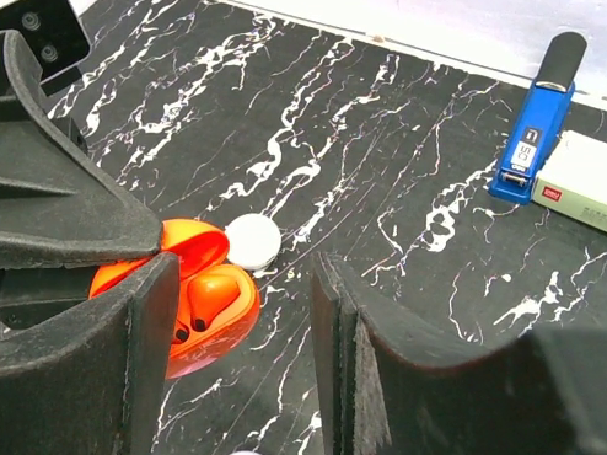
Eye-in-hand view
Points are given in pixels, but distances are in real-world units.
| line length point (x=444, y=245) to point (x=381, y=127) | 137 mm |
| camera depth of point (x=381, y=127) | 468 mm |
| greater camera distance (point (x=69, y=365), point (x=511, y=170)) | Point (x=511, y=170) |
| estimated depth of point (x=323, y=267) | 129 mm |
| point (x=489, y=15) depth | 468 mm |
| point (x=6, y=399) depth value | 47 mm |
| point (x=444, y=245) z-depth | 397 mm |
